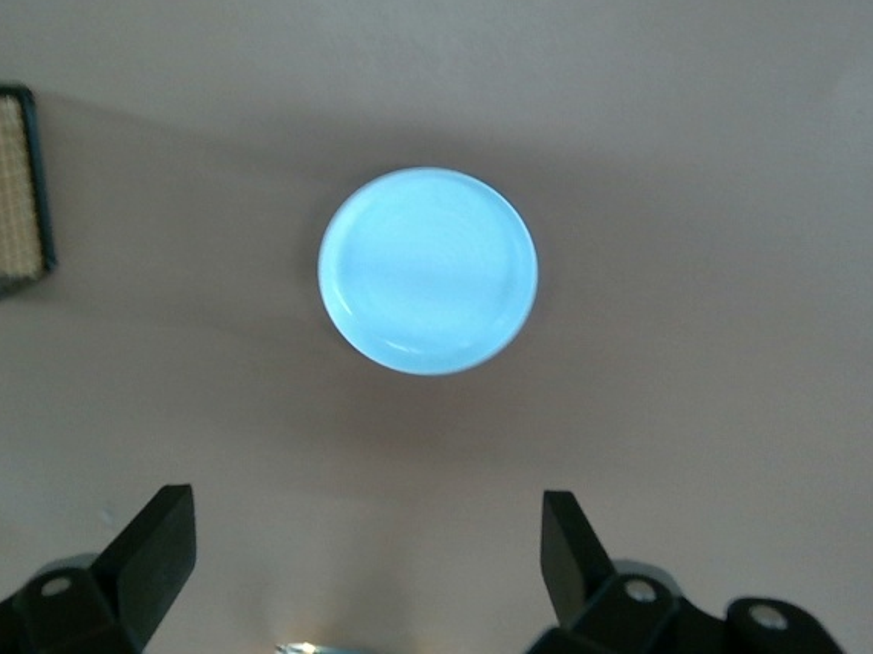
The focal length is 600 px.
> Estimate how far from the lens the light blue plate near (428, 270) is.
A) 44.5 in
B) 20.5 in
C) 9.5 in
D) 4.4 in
B) 20.5 in
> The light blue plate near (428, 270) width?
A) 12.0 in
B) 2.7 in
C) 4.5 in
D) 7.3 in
D) 7.3 in
